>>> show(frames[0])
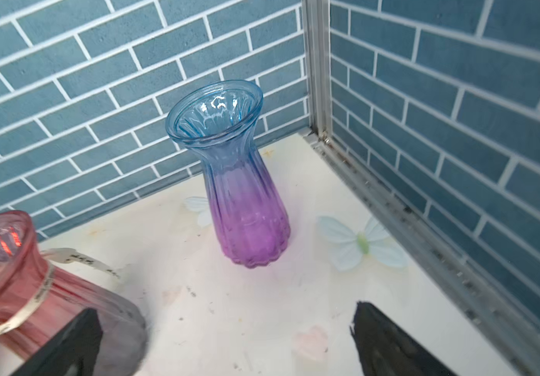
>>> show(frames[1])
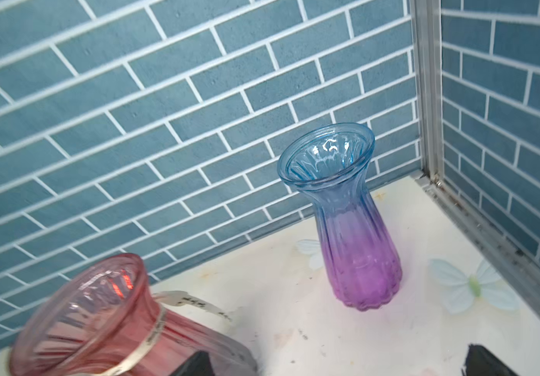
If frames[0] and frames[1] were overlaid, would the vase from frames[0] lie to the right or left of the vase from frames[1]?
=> Left
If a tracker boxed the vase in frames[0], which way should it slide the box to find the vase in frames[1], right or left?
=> Right
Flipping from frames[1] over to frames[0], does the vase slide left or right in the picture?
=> Left
